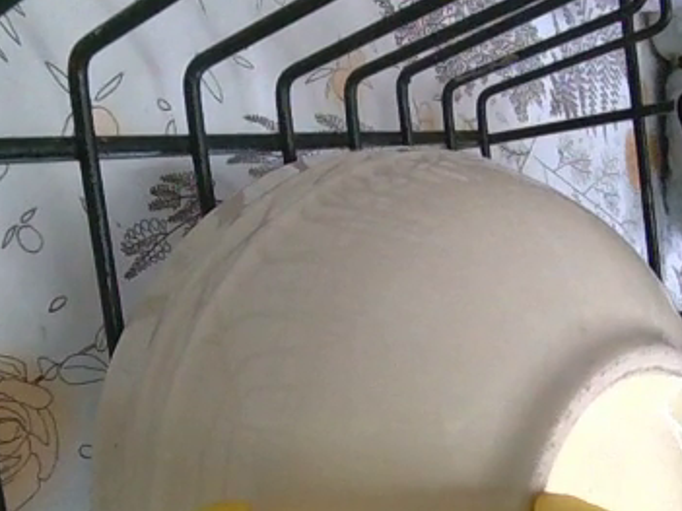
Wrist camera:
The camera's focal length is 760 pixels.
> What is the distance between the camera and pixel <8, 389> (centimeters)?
Around 13.1 cm
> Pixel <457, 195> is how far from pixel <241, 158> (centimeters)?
Around 8.6 cm
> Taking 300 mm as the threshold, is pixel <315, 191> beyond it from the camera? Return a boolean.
False
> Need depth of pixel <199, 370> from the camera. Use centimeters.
Around 9.9 cm
